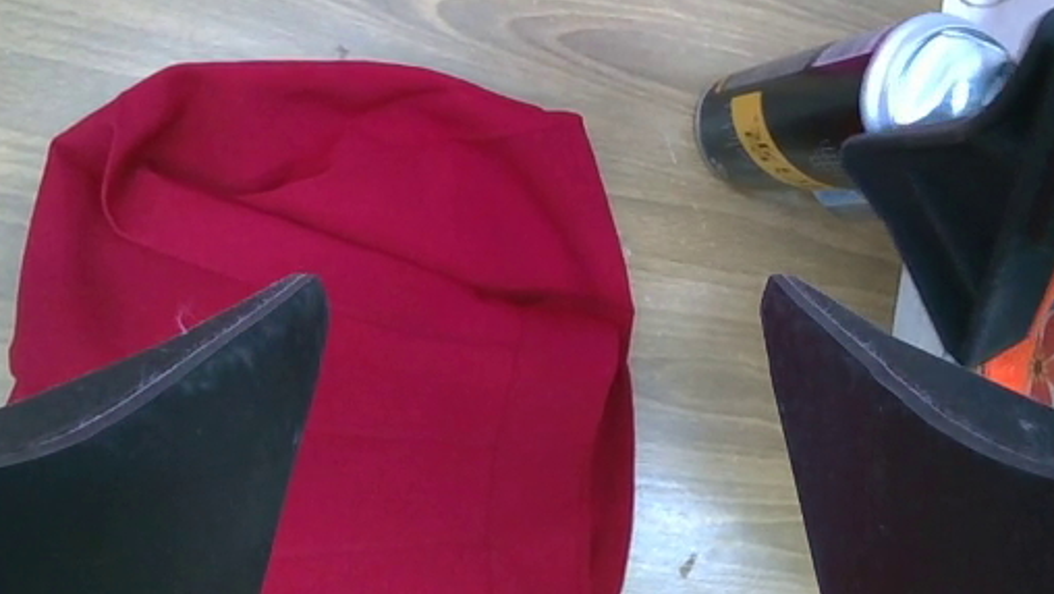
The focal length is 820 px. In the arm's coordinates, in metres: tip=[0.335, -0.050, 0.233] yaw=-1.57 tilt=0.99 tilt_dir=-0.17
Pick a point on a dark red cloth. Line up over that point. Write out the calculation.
Dark red cloth: at (453, 541)
Where the gripper would land: (445, 281)
Gap right in the picture ≈ 0.003 m
Gap up in the picture ≈ -0.101 m
Picture right, in the arm's axes = (cos(yaw), sin(yaw)) = (cos(-1.57), sin(-1.57)) = (0.001, -1.000)
Picture up, in the arm's axes = (-sin(yaw), cos(yaw)) = (1.000, 0.001)
Move = gap right · picture right + gap up · picture up = 0.003 · (0.001, -1.000) + (-0.101) · (1.000, 0.001) = (-0.101, -0.003) m
New position = tip + move = (0.335, -0.050) + (-0.101, -0.003) = (0.234, -0.053) m
Distance to move = √((-0.101)² + (-0.003)²) = 0.101 m
Lined up before moving (within 0.02 m)? 0.101 ≥ 0.02, so no
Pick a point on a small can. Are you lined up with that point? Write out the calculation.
Small can: at (774, 121)
Where the gripper would land: (445, 281)
Gap right in the picture ≈ 0.119 m
Gap up in the picture ≈ 0.060 m
Picture right, in the arm's axes = (cos(yaw), sin(yaw)) = (cos(-1.57), sin(-1.57)) = (0.001, -1.000)
Picture up, in the arm's axes = (-sin(yaw), cos(yaw)) = (1.000, 0.001)
Move = gap right · picture right + gap up · picture up = 0.119 · (0.001, -1.000) + 0.060 · (1.000, 0.001) = (0.060, -0.119) m
New position = tip + move = (0.335, -0.050) + (0.060, -0.119) = (0.395, -0.169) m
Distance to move = √(0.060² + (-0.119)²) = 0.133 m
Lined up (within 0.02 m)? 0.133 ≥ 0.02, so no
